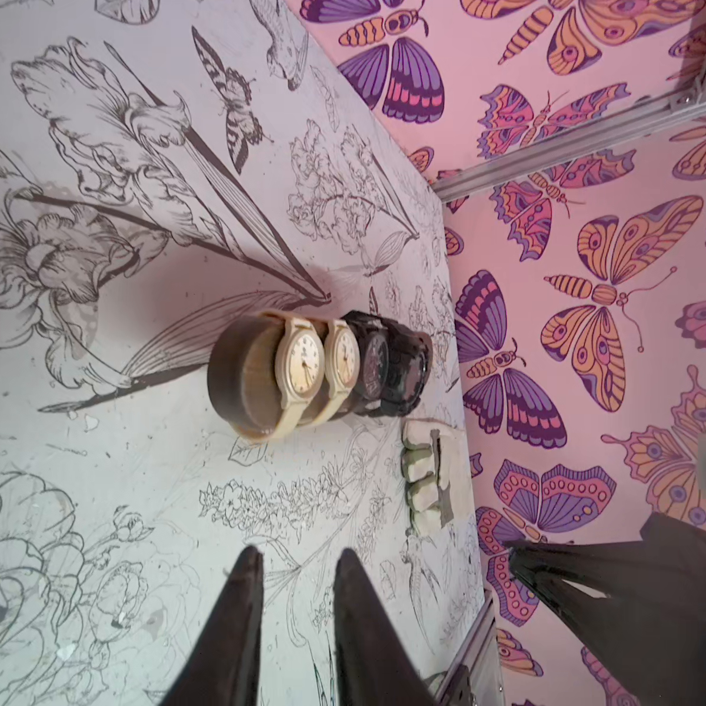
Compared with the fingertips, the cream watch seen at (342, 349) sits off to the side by 2.1 centimetres right.
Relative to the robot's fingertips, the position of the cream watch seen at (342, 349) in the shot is higher.
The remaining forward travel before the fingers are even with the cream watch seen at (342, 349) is 12.8 centimetres.
